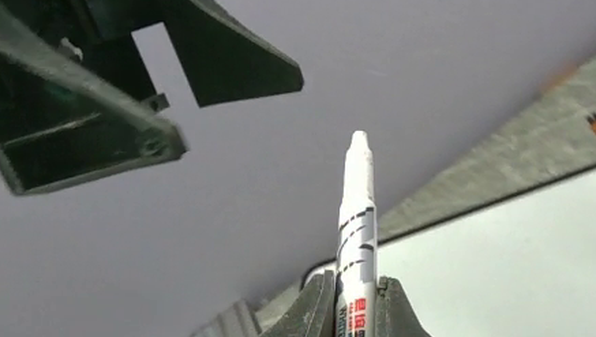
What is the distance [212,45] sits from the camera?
0.329 meters

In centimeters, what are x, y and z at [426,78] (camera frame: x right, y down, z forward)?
(18.3, -12.7, 83.6)

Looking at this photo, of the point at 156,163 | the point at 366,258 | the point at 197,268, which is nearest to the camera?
the point at 366,258

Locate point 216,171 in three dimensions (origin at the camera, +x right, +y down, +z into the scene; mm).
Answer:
(-104, 5, 800)

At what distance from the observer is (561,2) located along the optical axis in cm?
85.1

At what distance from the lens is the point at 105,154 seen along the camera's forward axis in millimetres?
259

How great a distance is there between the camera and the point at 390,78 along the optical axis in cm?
82.0

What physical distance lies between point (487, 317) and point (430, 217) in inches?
14.13

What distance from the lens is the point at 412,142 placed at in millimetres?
871

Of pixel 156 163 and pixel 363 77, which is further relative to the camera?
pixel 363 77

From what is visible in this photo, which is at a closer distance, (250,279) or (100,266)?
(100,266)

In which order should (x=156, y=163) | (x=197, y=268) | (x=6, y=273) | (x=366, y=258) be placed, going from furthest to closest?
(x=197, y=268) → (x=6, y=273) → (x=156, y=163) → (x=366, y=258)

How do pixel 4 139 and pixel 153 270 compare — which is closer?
pixel 4 139

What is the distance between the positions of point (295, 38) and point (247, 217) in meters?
0.252

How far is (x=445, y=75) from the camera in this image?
0.842 meters

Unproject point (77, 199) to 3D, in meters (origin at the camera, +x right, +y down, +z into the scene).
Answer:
(-0.267, 0.040, 0.764)

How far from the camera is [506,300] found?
0.440 meters

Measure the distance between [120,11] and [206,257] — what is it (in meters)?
0.561

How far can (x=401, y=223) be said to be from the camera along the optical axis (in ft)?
2.696

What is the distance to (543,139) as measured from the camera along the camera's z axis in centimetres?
78.6

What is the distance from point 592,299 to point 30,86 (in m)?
0.380

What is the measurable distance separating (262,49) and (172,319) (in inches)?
25.38

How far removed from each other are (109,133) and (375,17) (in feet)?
1.923
